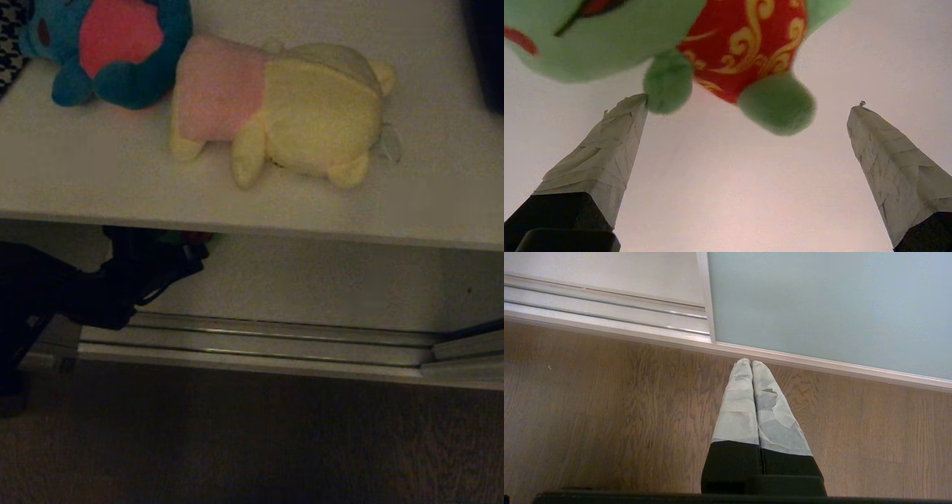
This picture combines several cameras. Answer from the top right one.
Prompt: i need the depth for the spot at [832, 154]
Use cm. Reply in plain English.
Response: The depth is 28.4 cm.

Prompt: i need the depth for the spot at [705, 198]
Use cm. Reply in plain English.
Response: The depth is 23.0 cm.

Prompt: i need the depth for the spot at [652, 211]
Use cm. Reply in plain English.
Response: The depth is 21.2 cm.

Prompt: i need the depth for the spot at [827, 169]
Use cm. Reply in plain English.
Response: The depth is 28.3 cm.

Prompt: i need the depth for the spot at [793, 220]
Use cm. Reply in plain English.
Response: The depth is 27.2 cm.

